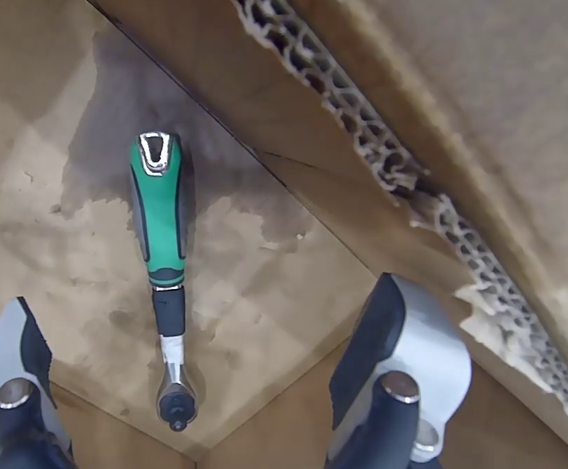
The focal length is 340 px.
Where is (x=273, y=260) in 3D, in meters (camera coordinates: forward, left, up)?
(0.227, 0.008, -0.020)

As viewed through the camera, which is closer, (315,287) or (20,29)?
(20,29)

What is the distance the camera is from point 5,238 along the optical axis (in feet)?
0.59

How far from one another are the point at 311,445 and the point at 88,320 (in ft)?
0.57

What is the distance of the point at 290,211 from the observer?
8.60 inches

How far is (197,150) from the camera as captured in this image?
0.19 metres

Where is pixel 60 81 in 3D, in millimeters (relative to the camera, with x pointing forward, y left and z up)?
(162, 116, 81)

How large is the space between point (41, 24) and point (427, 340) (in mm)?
213

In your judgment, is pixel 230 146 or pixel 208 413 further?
pixel 208 413

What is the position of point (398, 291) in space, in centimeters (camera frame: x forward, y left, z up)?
(9.6, -3.0, -1.6)

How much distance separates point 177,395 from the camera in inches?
8.35

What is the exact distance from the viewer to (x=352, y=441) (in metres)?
0.07

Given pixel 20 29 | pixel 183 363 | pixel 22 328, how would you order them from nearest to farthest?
pixel 22 328 < pixel 20 29 < pixel 183 363

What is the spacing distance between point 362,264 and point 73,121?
0.655ft

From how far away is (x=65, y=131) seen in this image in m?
0.17

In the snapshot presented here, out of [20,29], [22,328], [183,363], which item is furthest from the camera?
[183,363]

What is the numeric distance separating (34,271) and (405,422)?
0.716ft

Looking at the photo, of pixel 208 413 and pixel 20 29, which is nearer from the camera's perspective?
pixel 20 29

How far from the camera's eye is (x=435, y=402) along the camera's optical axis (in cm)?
8.3

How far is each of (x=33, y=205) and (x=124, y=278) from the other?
0.07m

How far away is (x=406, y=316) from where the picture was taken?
0.09 m

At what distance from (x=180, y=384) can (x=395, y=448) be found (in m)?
0.18

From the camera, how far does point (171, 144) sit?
162mm
